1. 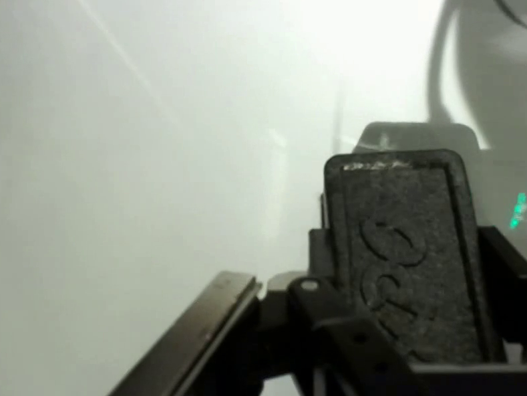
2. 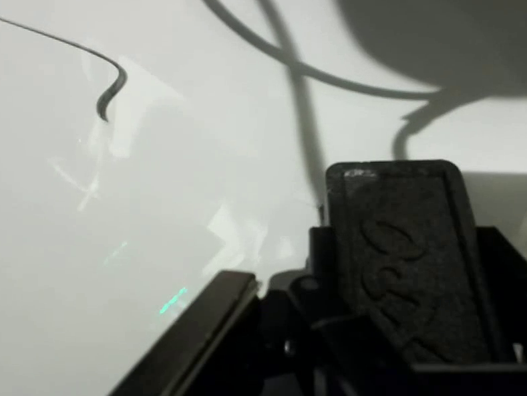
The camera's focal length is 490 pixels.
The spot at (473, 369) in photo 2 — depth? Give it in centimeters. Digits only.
9.2

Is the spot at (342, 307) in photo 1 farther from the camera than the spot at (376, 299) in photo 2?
No

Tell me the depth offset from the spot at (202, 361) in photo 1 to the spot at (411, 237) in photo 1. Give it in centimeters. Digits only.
5.7

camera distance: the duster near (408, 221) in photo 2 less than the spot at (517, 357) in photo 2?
No

